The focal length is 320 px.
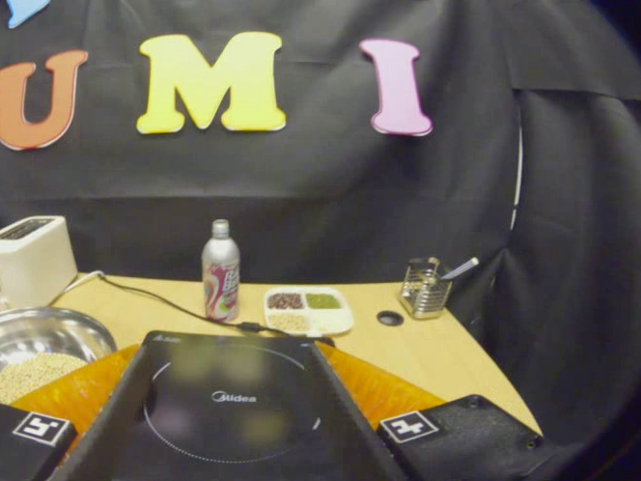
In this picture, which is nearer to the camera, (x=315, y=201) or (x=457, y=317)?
(x=315, y=201)

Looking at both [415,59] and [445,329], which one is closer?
[445,329]

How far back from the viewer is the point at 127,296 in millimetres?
542

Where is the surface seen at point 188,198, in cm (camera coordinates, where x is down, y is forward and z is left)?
(-11.8, 70.7, 32.0)

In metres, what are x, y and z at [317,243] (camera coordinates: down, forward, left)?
(0.010, 0.818, 0.008)

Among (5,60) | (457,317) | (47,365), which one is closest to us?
(47,365)

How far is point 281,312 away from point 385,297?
0.813ft

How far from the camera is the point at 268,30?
637 millimetres

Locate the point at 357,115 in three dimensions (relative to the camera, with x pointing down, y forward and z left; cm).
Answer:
(-35.5, 74.1, -11.5)

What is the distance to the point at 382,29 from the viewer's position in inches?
27.12

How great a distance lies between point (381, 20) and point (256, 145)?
1.930 ft

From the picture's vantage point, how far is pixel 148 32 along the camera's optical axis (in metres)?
0.529

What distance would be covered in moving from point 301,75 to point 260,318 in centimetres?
65.2

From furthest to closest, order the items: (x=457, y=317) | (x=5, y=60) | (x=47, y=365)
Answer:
(x=457, y=317) > (x=5, y=60) > (x=47, y=365)

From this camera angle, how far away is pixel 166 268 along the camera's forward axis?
0.748m

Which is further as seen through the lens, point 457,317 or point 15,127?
point 457,317

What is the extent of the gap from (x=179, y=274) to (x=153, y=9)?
2.769 ft

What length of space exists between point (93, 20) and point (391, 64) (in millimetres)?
831

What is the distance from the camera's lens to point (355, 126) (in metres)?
0.748

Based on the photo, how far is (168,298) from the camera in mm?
566

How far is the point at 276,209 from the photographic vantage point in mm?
769

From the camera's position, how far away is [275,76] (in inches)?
26.73

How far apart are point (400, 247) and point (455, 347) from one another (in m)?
0.403
